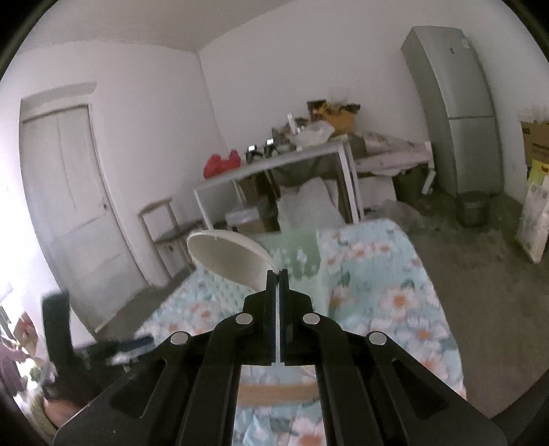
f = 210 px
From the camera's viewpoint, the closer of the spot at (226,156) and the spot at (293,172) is the spot at (293,172).
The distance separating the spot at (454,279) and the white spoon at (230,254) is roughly 111 centimetres.
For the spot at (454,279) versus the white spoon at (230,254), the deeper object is the spot at (454,279).
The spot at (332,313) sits 30 centimetres from the camera.
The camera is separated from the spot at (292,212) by 167 centimetres.
